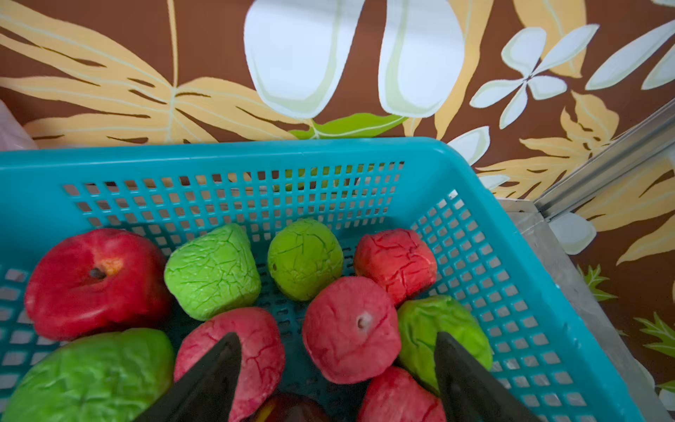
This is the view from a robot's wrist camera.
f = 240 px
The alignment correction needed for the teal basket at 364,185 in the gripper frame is 1 inch right and 0 inches up.
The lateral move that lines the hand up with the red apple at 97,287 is 6 inches left.
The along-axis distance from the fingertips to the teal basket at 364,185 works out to 6 inches.
